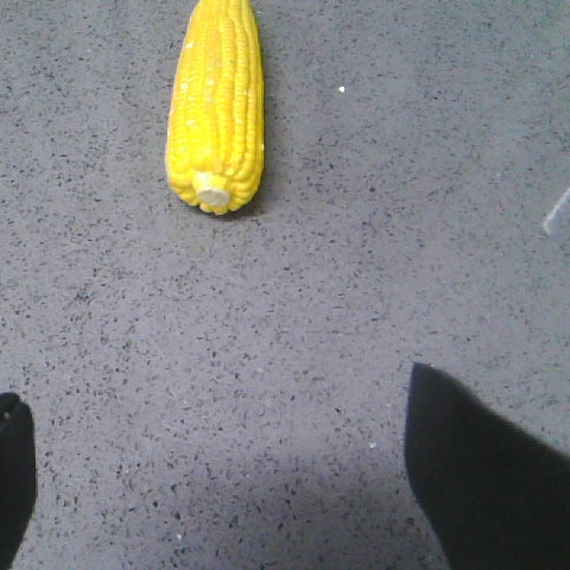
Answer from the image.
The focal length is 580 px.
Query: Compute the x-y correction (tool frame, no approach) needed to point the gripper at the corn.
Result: The move is 0.1 inches to the left and 1.1 inches up.
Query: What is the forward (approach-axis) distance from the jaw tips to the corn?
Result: Around 7.5 inches forward.
